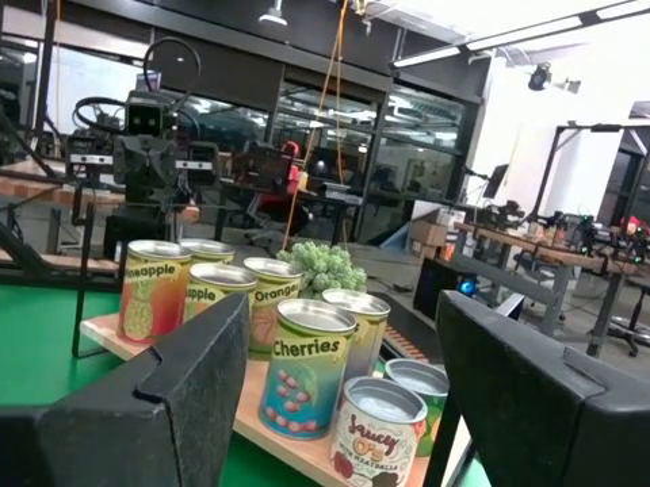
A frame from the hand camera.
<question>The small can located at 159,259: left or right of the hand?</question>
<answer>left</answer>
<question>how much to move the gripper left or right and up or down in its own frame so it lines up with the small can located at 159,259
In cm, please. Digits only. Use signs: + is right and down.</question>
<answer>-16, 12</answer>
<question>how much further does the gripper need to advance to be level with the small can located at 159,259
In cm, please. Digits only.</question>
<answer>31</answer>
